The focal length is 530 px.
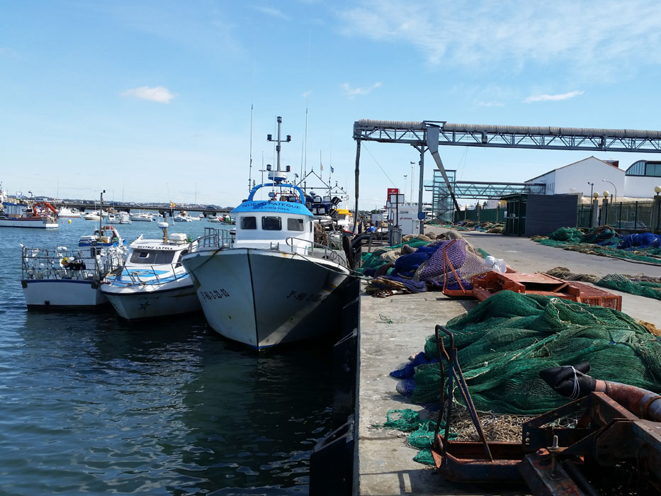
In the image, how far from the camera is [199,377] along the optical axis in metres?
10.8

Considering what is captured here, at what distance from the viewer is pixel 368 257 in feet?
57.3

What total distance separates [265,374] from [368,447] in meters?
7.16

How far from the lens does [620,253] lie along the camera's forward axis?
725 inches

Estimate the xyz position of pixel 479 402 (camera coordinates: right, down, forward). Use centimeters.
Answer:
(123, 128, 432)

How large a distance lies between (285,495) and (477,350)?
9.87ft

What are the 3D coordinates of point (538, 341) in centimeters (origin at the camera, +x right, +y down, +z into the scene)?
(206, 92, 519)

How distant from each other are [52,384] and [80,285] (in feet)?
23.9

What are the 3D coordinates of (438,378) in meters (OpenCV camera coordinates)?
(0.99, 1.19, 4.81)

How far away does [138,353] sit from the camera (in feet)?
41.2

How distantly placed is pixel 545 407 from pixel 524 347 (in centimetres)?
112

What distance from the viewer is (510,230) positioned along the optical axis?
1366 inches

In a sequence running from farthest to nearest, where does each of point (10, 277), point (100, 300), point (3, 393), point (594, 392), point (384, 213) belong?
point (384, 213)
point (10, 277)
point (100, 300)
point (3, 393)
point (594, 392)

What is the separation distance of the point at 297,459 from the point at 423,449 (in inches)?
153

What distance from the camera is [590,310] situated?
630cm

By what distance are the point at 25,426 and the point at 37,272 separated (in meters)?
10.8

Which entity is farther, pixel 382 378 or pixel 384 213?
pixel 384 213

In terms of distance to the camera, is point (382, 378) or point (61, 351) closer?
point (382, 378)

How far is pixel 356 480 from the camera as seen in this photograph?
147 inches

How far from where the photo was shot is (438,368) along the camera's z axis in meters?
4.91

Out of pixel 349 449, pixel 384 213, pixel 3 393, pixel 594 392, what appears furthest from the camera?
pixel 384 213

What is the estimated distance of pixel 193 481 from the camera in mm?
6746

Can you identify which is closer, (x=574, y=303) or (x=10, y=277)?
(x=574, y=303)
